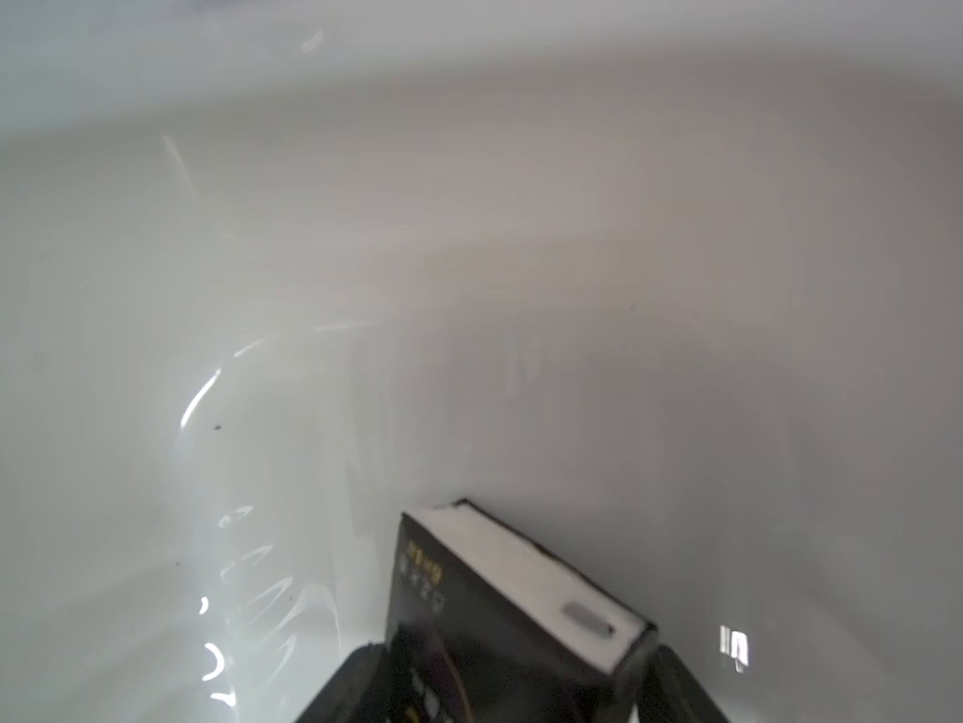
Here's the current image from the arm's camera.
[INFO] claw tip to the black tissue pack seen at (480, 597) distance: 28 millimeters
